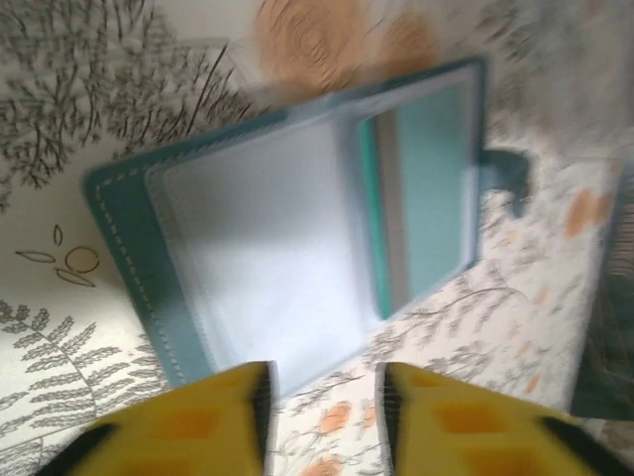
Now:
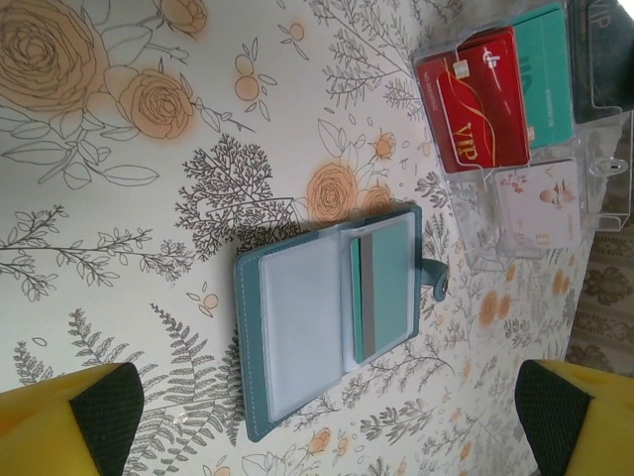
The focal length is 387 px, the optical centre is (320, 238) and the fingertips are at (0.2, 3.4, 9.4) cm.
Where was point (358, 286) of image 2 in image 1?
[377, 201]
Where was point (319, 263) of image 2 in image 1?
[298, 166]
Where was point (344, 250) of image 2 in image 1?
[346, 140]
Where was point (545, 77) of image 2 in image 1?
out of view
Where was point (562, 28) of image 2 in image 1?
out of view
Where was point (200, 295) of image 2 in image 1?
[52, 251]
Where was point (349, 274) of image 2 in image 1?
[357, 181]
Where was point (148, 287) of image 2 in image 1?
out of view
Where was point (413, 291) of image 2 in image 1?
[475, 200]
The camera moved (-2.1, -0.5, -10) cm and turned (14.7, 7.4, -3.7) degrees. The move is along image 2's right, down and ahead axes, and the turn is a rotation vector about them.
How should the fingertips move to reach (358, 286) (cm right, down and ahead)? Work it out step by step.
In image 1: (377, 201)
Lens distortion: small
Without the rotation = (377, 201) rotated by (-14.7, -7.4, 3.7) degrees = (326, 303)
Disparity in x = 326 - 358 = -32 px
Pixels from centre = 326 - 320 = 6 px
Depth = (focal length * move right - pixels from centre * move ahead) / disparity = (387 * (-2.1) - 6 * (-10)) / (-32) = (-812.7 - (-60)) / (-32) = -752.7 / (-32) = 23.5 cm
Right of the camera = (x - centre x) * depth / focal length = (358 - 320) * 23.5 / 387 = 2.3 cm
Down from the camera = (y - centre y) * depth / focal length = (286 - 238) * 23.5 / 387 = 2.9 cm
Offset = (right, down, depth) - fingertips = (2.3, 2.9, 23.5) - (0.2, 3.4, 9.4) = (2.1, -0.5, 14.1) cm
If I closed now, would that point be between the fingertips? no
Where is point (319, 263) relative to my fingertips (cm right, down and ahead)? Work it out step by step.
In image 1: (298, 166)
Lens distortion: small
Without the rotation = (298, 166) rotated by (-14.7, -7.4, 3.7) degrees = (249, 263)
Disparity in x = 249 - 319 = -70 px
Pixels from centre = 249 - 320 = -71 px
Depth = (focal length * move right - pixels from centre * move ahead) / disparity = (387 * (-2.1) - (-71) * (-10)) / (-70) = (-812.7 - 710) / (-70) = -1522.7 / (-70) = 21.8 cm
Right of the camera = (x - centre x) * depth / focal length = (319 - 320) * 21.8 / 387 = -0.1 cm
Down from the camera = (y - centre y) * depth / focal length = (263 - 238) * 21.8 / 387 = 1.4 cm
Offset = (right, down, depth) - fingertips = (-0.1, 1.4, 21.8) - (0.2, 3.4, 9.4) = (-0.3, -2.0, 12.4) cm
If I closed now, would that point be between the fingertips? no
